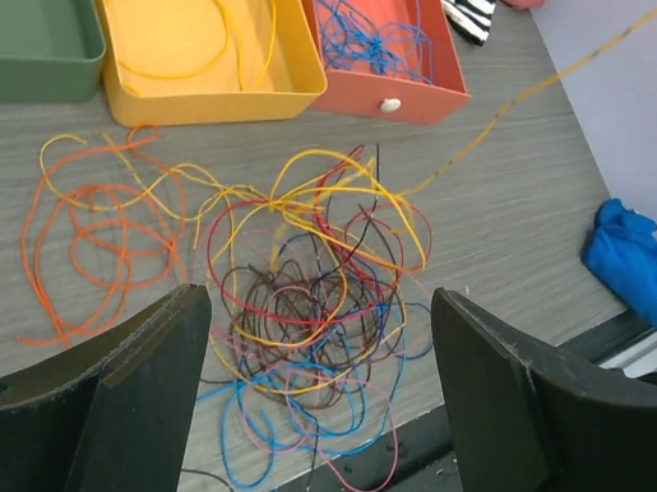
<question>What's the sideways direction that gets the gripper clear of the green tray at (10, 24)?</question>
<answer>right</answer>
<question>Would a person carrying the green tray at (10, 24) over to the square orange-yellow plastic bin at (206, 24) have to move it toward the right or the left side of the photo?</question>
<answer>right</answer>
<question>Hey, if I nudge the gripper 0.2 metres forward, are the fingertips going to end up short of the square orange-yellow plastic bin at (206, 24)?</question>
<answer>yes</answer>
